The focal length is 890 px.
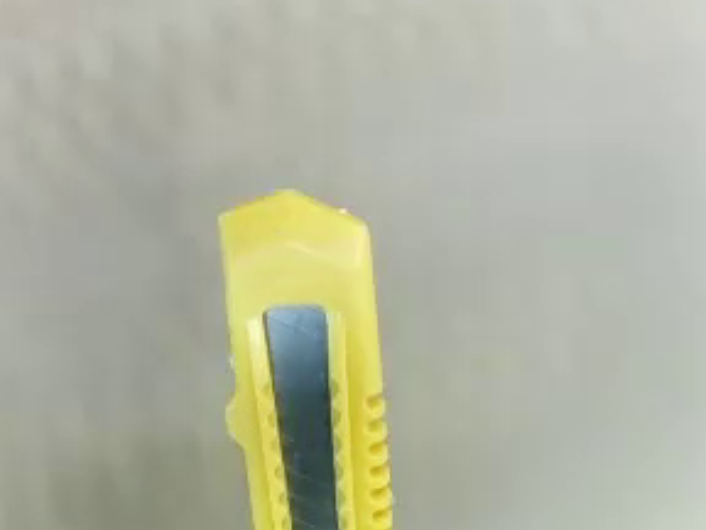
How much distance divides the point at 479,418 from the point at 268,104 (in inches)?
4.19

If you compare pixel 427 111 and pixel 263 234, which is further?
pixel 427 111

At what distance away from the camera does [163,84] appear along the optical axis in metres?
0.22

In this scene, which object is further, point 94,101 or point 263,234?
point 94,101

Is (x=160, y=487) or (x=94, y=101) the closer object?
(x=94, y=101)

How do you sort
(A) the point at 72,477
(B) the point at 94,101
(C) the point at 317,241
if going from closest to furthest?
(C) the point at 317,241 < (B) the point at 94,101 < (A) the point at 72,477

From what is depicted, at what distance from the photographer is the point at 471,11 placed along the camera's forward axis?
0.741ft

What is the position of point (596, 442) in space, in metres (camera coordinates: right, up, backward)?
(0.075, -0.052, -0.260)

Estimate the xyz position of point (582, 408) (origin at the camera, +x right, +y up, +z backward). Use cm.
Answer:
(6.9, -4.1, -25.6)

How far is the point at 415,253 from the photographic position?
0.783 feet

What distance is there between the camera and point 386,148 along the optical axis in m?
0.23

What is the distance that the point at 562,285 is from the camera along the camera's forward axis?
9.71 inches

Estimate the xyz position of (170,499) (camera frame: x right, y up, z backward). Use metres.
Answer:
(-0.052, -0.067, -0.245)

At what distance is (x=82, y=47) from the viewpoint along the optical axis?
0.21m

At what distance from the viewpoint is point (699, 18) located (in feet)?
0.77

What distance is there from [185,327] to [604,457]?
0.13 m

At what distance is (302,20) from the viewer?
0.725 ft

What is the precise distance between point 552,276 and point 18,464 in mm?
161

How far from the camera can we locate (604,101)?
0.24 meters

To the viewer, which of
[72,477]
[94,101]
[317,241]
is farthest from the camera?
[72,477]

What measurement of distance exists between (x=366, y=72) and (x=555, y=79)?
0.05 m

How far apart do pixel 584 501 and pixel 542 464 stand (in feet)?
0.07

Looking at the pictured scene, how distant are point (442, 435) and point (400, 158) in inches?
3.16
